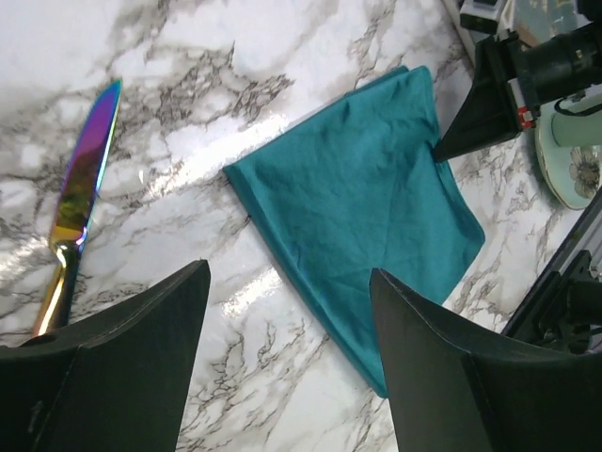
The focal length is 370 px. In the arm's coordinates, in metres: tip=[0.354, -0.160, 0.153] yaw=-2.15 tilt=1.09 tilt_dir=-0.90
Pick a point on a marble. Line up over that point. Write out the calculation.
Marble: pixel (220, 74)
Going straight down, the gripper lands at: (195, 276)
Error right in the image ≈ 0.011 m
Error up in the image ≈ 0.154 m
Image right, in the arm's axes = (cos(yaw), sin(yaw)) = (cos(-2.15), sin(-2.15)) = (-0.547, -0.837)
Image up, in the arm's axes = (-sin(yaw), cos(yaw)) = (0.837, -0.547)
Move = error right × image right + error up × image up = 0.011 × (-0.547, -0.837) + 0.154 × (0.837, -0.547) = (0.123, -0.093) m
New position = tip + move = (0.354, -0.160) + (0.123, -0.093) = (0.477, -0.253) m
Distance to move = √(0.123² + (-0.093)²) = 0.154 m
Lined up before the move (within 0.02 m)? 0.154 ≥ 0.02, so no
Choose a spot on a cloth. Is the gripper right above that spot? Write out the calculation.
Cloth: pixel (348, 195)
Going straight down, the gripper lands at: (195, 276)
Error right in the image ≈ 0.136 m
Error up in the image ≈ 0.073 m
Image right, in the arm's axes = (cos(yaw), sin(yaw)) = (cos(-2.15), sin(-2.15)) = (-0.547, -0.837)
Image up, in the arm's axes = (-sin(yaw), cos(yaw)) = (0.837, -0.547)
Move = error right × image right + error up × image up = 0.136 × (-0.547, -0.837) + 0.073 × (0.837, -0.547) = (-0.013, -0.154) m
New position = tip + move = (0.354, -0.160) + (-0.013, -0.154) = (0.341, -0.314) m
Distance to move = √((-0.013)² + (-0.154)²) = 0.155 m
Lined up (within 0.02 m)? 0.155 ≥ 0.02, so no
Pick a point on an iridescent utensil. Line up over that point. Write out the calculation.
Iridescent utensil: pixel (82, 181)
Going straight down, the gripper lands at: (195, 276)
Error right in the image ≈ -0.075 m
Error up in the image ≈ 0.058 m
Image right, in the arm's axes = (cos(yaw), sin(yaw)) = (cos(-2.15), sin(-2.15)) = (-0.547, -0.837)
Image up, in the arm's axes = (-sin(yaw), cos(yaw)) = (0.837, -0.547)
Move = error right × image right + error up × image up = -0.075 × (-0.547, -0.837) + 0.058 × (0.837, -0.547) = (0.090, 0.031) m
New position = tip + move = (0.354, -0.160) + (0.090, 0.031) = (0.444, -0.129) m
Distance to move = √(0.090² + 0.031²) = 0.095 m
Lined up before the move (within 0.02 m)? 0.095 ≥ 0.02, so no
